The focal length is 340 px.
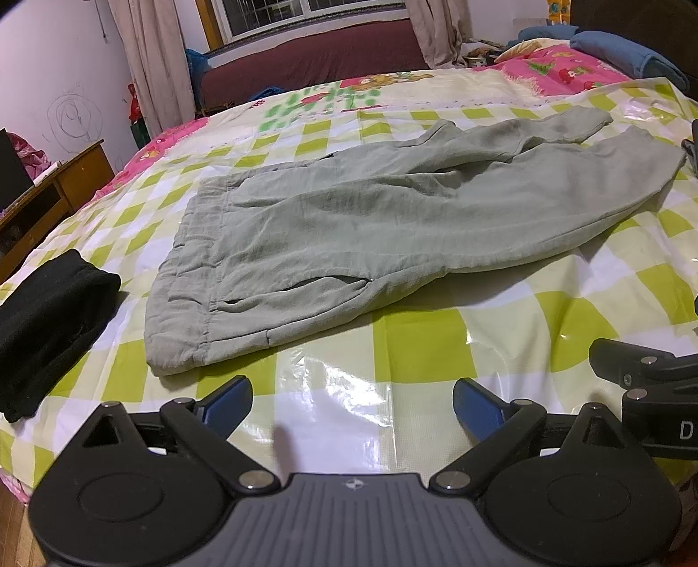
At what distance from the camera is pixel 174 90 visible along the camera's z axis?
181.4 centimetres

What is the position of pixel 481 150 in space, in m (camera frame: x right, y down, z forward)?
(0.150, -0.153, 0.338)

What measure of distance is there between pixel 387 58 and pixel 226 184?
1898 millimetres

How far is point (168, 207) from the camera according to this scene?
444mm

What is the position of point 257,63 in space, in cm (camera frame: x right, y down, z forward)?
(-61.1, -147.4, 181.5)

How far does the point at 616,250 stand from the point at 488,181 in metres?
0.149

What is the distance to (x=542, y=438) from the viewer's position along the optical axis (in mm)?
76

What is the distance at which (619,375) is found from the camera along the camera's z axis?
0.094 meters

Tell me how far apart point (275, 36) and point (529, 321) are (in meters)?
2.450

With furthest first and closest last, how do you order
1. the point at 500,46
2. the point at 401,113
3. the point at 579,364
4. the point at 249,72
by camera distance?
the point at 249,72, the point at 500,46, the point at 401,113, the point at 579,364

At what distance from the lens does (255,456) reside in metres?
0.148

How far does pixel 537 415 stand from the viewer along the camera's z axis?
7.8cm

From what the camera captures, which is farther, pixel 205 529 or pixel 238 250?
pixel 238 250

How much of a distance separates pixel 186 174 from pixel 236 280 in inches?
15.84

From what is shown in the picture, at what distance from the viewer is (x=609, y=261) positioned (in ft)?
0.678

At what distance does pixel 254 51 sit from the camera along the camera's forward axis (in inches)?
72.82

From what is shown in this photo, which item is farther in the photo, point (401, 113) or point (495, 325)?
point (401, 113)

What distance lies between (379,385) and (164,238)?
1.111ft

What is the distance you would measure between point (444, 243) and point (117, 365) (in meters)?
0.280

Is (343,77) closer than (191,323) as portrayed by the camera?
No

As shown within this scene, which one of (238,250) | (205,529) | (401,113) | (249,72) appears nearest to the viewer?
(205,529)

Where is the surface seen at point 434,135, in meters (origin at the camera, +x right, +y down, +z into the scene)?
(0.116, -0.205, 0.418)

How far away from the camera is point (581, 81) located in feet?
1.844
